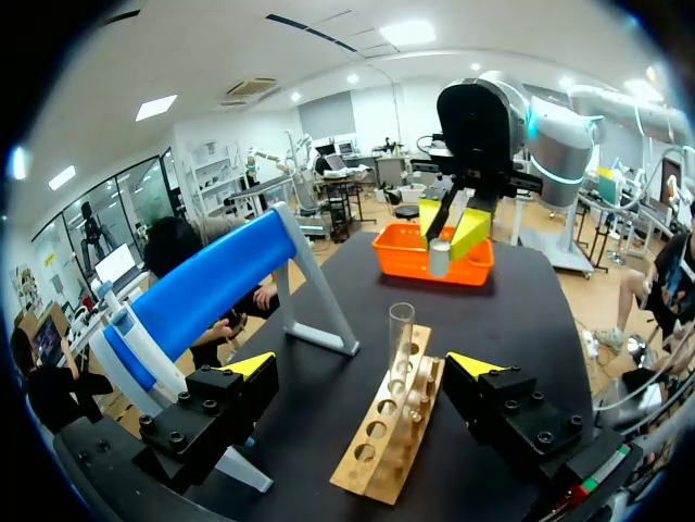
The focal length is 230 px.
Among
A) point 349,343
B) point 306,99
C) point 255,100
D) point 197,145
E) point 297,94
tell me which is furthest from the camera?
point 306,99

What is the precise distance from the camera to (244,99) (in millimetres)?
3143

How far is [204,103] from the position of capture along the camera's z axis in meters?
2.51

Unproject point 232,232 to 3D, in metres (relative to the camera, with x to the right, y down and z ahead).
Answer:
(-0.144, -0.045, 0.235)

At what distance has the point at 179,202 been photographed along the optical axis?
3.87 m

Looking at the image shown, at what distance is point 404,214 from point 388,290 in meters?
1.71

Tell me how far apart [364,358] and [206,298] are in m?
0.28

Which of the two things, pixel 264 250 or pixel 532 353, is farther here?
pixel 532 353

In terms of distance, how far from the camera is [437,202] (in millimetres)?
168

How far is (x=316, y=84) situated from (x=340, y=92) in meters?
1.25

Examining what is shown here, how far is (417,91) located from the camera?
3671mm

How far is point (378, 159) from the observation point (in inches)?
144.56

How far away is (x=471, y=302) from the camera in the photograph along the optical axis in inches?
18.15

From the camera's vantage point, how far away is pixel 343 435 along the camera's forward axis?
0.880 feet

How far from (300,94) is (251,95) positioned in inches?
49.35

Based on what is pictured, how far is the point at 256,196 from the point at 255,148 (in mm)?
720

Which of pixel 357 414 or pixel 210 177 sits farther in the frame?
pixel 210 177

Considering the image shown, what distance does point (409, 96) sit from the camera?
379.6cm

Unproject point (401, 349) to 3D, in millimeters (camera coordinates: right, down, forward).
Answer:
(38, 68, 193)

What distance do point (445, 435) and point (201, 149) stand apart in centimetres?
508.6

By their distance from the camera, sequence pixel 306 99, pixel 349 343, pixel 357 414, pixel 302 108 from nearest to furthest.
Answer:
pixel 357 414 < pixel 349 343 < pixel 306 99 < pixel 302 108

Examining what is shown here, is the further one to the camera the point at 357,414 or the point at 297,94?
the point at 297,94

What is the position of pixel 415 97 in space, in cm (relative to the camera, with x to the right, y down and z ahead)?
(120.9, -370.1, 376.4)
